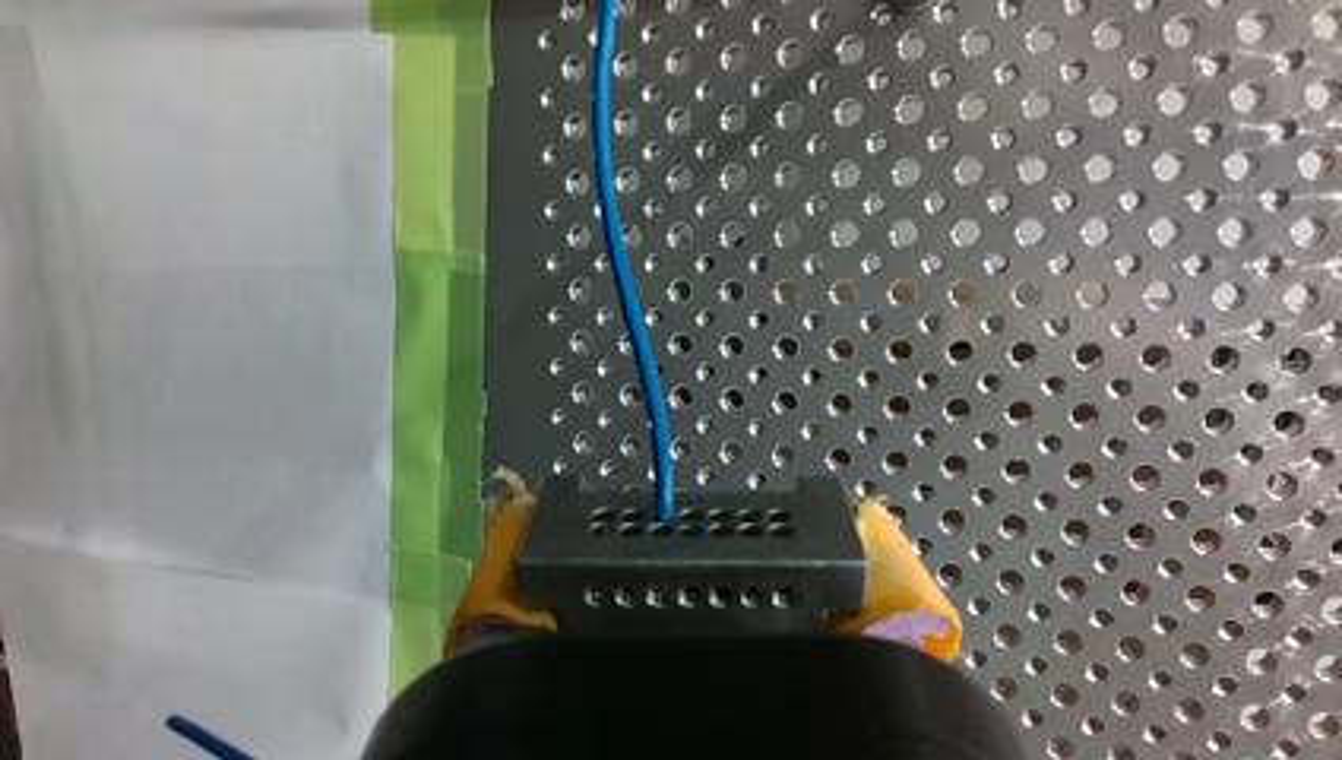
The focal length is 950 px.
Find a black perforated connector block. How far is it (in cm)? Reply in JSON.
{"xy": [742, 568], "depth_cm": 10.8}
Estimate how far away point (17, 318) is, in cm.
47.8
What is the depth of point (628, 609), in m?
0.11
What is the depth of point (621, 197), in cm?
35.3
